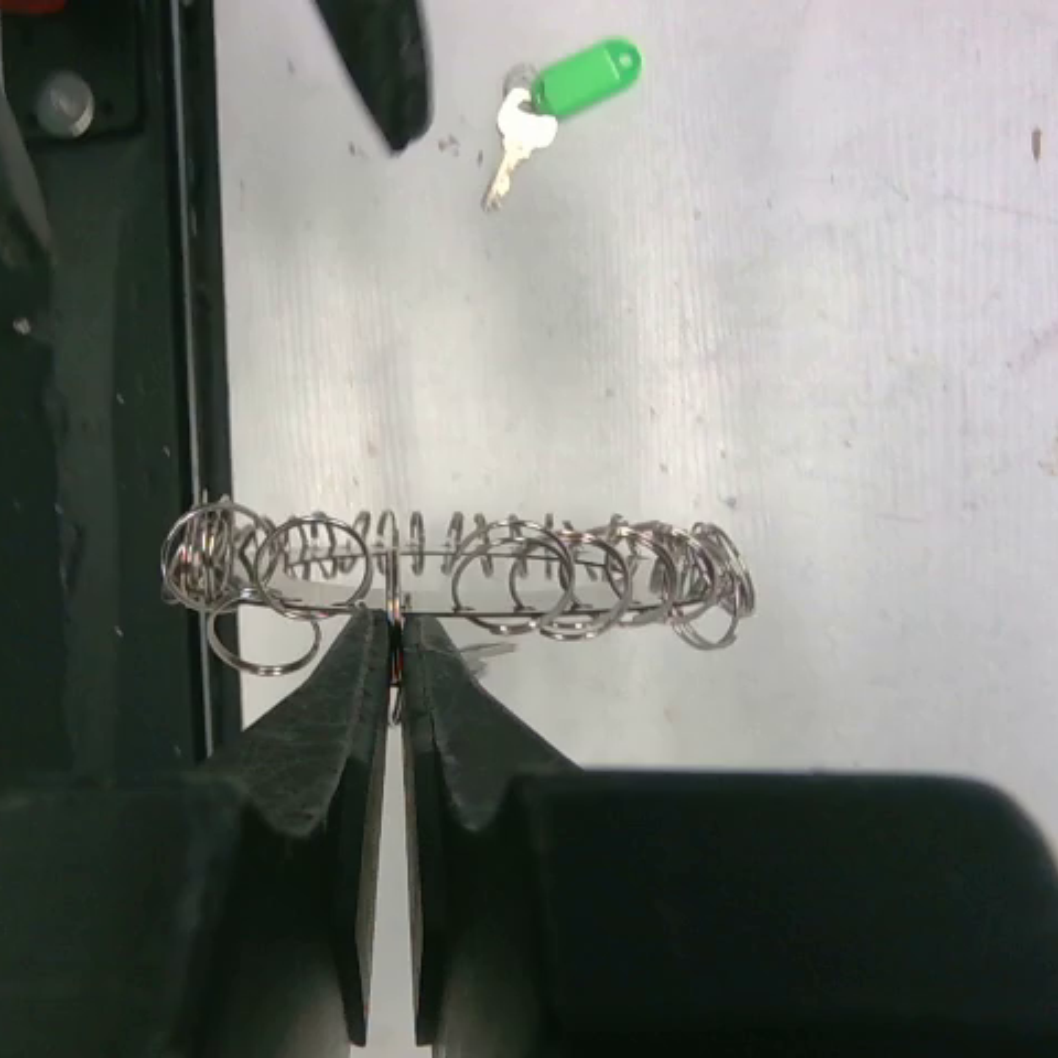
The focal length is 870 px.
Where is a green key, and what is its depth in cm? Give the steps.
Position in the image: (585, 78)
Edges: (533, 102), (638, 54)
Apparent size = √((638 − 533)² + (102 − 54)²) = 115 px
True size ≈ 4.8 cm
Distance = focal length × true size / apparent size = 870 × 4.8 / 115 = 36.3 cm
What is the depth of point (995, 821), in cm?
3.3
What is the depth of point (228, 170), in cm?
40.7
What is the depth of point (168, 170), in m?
0.411
